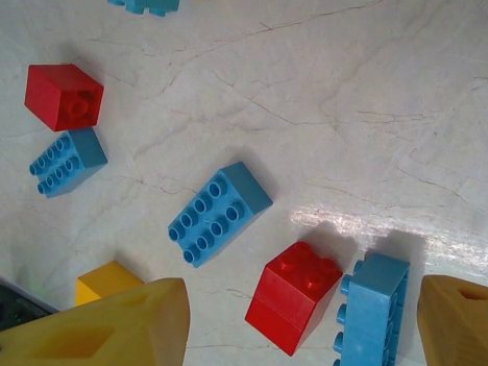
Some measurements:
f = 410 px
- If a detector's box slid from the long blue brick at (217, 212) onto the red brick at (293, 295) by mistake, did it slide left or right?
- Right.
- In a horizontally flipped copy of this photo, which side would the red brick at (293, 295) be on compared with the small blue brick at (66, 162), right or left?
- Left.
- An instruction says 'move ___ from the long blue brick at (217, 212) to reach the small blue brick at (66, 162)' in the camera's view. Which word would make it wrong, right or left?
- Right.
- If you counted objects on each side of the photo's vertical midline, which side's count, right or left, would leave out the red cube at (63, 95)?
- Right.
